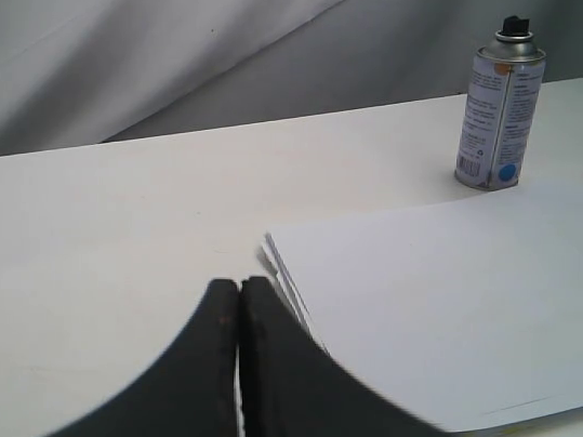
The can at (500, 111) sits 49.6 cm from the camera.
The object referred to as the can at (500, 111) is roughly 16.2 cm long.
